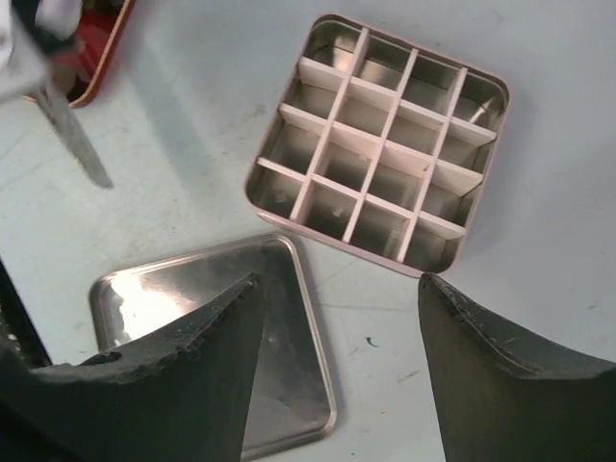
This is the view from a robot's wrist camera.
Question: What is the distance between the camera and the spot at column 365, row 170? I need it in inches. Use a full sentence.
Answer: The estimated depth of the spot at column 365, row 170 from the camera is 15.3 in.

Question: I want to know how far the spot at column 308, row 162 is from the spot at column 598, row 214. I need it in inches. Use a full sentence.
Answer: A straight line from the spot at column 308, row 162 to the spot at column 598, row 214 would be 11.2 in long.

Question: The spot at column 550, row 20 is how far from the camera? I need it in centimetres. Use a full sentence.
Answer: The distance between the lens and the spot at column 550, row 20 is 40.2 cm.

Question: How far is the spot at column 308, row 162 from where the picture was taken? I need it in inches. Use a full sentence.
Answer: From the lens, the spot at column 308, row 162 is about 15.5 in away.

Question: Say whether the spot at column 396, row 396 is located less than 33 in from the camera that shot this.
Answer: Yes

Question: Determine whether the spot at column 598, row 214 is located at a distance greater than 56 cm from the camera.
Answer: No

